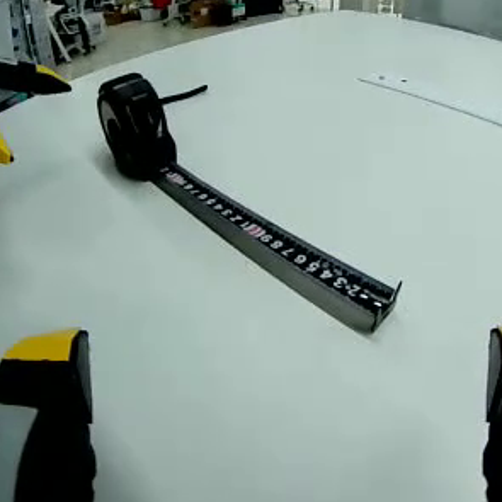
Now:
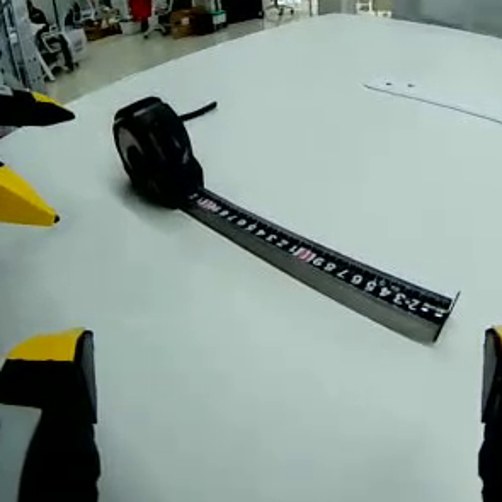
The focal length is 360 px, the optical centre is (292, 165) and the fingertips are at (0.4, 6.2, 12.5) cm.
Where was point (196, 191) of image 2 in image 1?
[167, 165]
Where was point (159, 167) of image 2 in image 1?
[133, 140]
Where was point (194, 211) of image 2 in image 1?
[163, 184]
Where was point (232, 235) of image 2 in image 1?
[193, 209]
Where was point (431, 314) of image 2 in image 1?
[370, 302]
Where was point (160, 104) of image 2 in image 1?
[141, 80]
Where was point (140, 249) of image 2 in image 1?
[109, 217]
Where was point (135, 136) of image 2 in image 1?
[113, 109]
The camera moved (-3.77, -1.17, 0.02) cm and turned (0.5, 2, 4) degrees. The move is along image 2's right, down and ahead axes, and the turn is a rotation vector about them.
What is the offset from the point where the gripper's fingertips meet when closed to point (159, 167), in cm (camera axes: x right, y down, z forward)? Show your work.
Same point in image 1: (133, 140)
Lens distortion: too large to triangulate
Depth by eye ≈ 28.6 cm
Right of the camera ≈ -11.1 cm
Down from the camera ≈ 0.2 cm
Offset = (right, down, depth) - fingertips = (-11.1, 0.2, 28.6) - (0.4, 6.2, 12.5) = (-11.5, -6.0, 16.1) cm
Would the fingertips close on that exact spot? no
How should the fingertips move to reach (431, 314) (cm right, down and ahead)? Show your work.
Same point in image 1: (370, 302)
Lens distortion: too large to triangulate
Depth by eye ≈ 18.4 cm
Right of the camera ≈ 8.0 cm
Down from the camera ≈ 8.6 cm
Offset = (right, down, depth) - fingertips = (8.0, 8.6, 18.4) - (0.4, 6.2, 12.5) = (7.6, 2.4, 5.9) cm
Would the fingertips close on that exact spot? no
